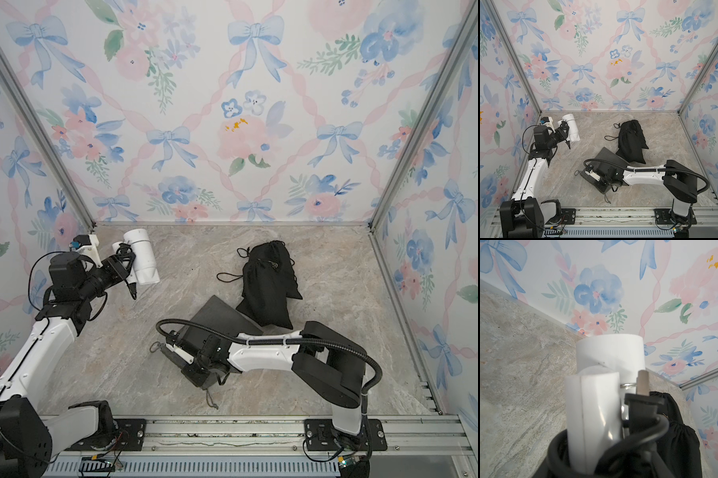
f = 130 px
**Question:** Could you work out the distance between the surface at <649, 253> and the stuffed black drawstring pouch @ <680, 436>? Answer in inches.
**Answer:** Approx. 18.3 in.

**Question:** What's the depth of the surface at <604, 293> in this frame? Answer in inches.
**Answer:** Approx. 16.6 in.

**Question:** Depth estimate for the surface at <505, 248>, please. Answer in inches.
**Answer:** Approx. 13.3 in.

